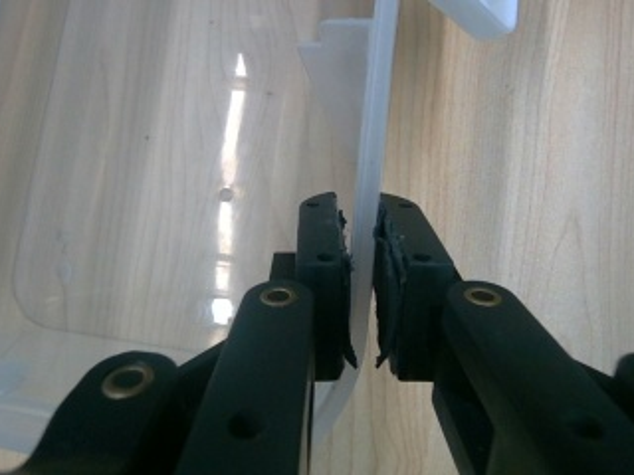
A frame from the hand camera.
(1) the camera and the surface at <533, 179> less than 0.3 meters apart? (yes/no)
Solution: yes
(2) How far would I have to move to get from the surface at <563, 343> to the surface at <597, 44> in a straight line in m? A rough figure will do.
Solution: Roughly 0.13 meters in a straight line.
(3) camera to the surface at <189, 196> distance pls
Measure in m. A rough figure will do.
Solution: The surface at <189, 196> sits about 0.20 meters away.
